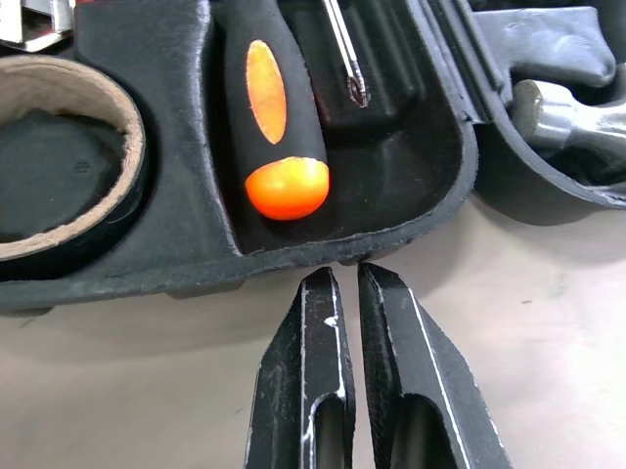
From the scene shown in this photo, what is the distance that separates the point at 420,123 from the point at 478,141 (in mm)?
17

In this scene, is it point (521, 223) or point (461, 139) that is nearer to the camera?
point (461, 139)

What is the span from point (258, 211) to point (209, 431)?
0.05 metres

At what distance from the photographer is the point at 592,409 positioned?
0.10 m

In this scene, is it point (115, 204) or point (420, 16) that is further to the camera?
point (420, 16)

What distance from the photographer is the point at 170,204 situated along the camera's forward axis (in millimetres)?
89

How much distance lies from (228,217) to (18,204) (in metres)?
0.05

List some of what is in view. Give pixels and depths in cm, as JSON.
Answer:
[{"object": "tape roll", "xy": [59, 166], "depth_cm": 9.4}, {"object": "screwdriver handle", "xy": [275, 117], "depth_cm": 10.0}]

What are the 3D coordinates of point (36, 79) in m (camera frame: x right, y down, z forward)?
(-0.068, -0.038, 0.096)

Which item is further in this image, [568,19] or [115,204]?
[568,19]

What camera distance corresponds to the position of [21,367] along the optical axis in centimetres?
8.8

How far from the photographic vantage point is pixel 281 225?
0.334 ft

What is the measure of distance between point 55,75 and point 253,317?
7.8 centimetres

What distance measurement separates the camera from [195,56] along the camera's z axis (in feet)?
0.34

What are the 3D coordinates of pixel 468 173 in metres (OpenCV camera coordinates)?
(0.039, -0.015, 0.095)

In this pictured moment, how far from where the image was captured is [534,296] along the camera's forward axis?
0.353ft

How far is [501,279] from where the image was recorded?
0.11 meters

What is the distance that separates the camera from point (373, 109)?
11.0 centimetres
